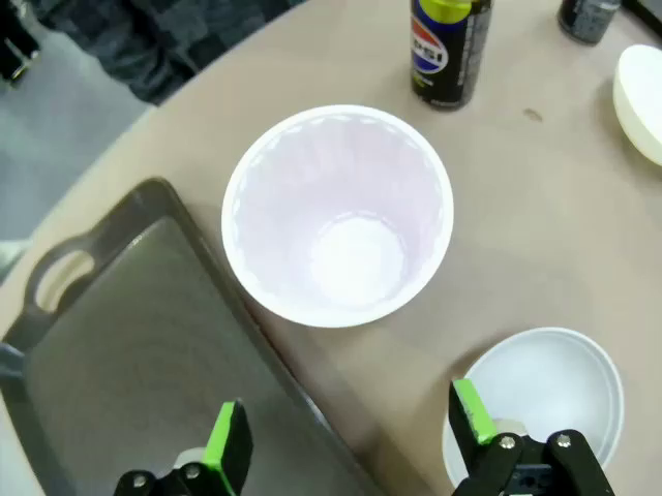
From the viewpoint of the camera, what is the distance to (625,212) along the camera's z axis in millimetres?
224

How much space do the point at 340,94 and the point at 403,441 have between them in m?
0.26

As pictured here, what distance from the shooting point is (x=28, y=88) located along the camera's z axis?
1384mm

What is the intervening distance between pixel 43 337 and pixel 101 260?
0.09m

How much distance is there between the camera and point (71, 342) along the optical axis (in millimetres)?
250

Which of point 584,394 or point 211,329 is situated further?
point 211,329

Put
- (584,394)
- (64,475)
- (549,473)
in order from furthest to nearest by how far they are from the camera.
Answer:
(64,475) > (584,394) > (549,473)

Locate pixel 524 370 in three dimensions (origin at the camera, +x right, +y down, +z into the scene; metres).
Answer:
(0.120, 0.068, 0.194)

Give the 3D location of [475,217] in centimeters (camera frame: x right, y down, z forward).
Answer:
(10.5, -2.7, 24.3)

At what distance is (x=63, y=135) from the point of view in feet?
4.18

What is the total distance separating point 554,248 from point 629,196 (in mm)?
93

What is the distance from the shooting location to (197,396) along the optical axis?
23.6 centimetres

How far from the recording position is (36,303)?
10.15 inches

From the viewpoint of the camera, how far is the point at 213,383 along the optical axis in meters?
0.24

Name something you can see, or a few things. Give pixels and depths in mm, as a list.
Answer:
- white bowl (549, 393): 188 mm

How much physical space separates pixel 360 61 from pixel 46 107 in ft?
5.84

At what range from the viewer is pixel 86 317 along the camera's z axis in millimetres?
253

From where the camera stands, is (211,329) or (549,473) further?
(211,329)
